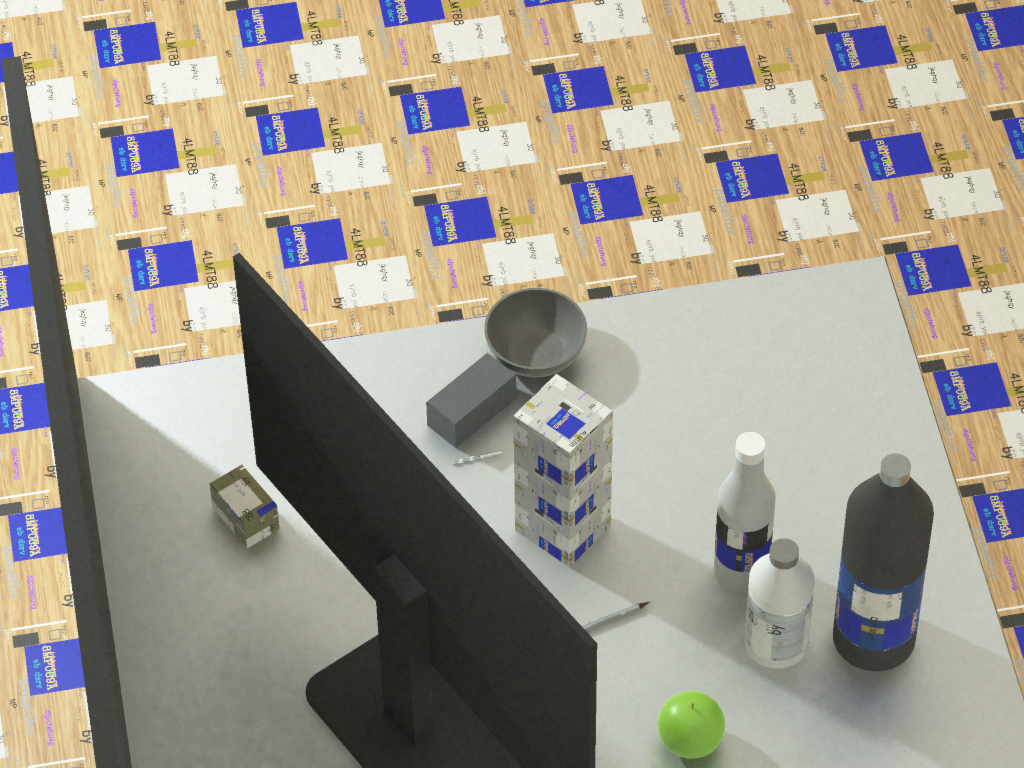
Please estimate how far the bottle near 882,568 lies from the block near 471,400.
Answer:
0.55 meters.
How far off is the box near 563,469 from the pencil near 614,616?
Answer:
0.19 meters.
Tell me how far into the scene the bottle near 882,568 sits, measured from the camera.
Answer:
3.69 meters.
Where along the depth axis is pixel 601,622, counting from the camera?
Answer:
3.88 meters.
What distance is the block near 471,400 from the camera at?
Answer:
4.01 meters.
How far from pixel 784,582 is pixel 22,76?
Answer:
0.93 meters.
